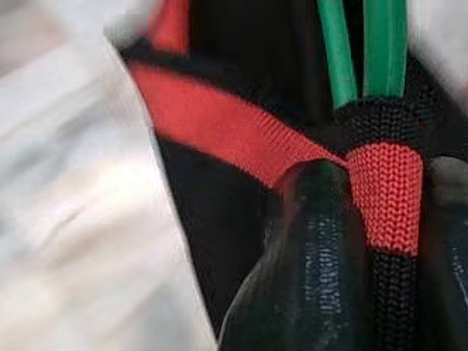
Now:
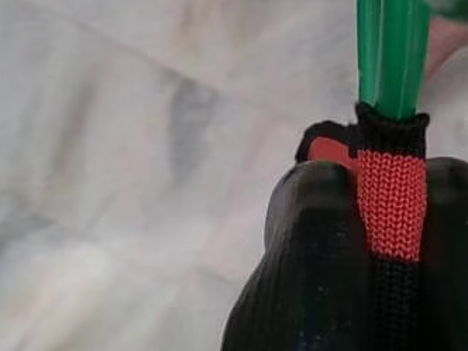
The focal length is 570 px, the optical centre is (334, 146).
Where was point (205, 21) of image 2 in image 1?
out of view
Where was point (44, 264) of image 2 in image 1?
[119, 156]
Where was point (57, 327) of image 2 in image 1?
[111, 215]
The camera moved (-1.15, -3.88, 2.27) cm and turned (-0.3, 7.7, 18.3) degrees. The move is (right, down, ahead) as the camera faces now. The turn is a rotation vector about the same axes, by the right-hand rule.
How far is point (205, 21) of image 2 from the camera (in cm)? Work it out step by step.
Match in image 1: out of view, so can't triangulate
Estimated depth ≈ 100.3 cm
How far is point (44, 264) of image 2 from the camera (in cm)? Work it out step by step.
Match in image 1: (119, 156)
Lens distortion: small
Without the rotation = (119, 156) rotated by (0.3, -7.7, -18.3) degrees = (42, 237)
Shift in y = 237 − 264 = -27 px
Pixels from centre = 237 − 146 = 91 px
Depth = (focal length × move down − pixels from centre × move ahead) / shift = (570 × (-3.88) − 91 × 2.27) / (-27) = (-2211.6 − 206.57) / (-27) = -2418.17 / (-27) = 89.6 cm
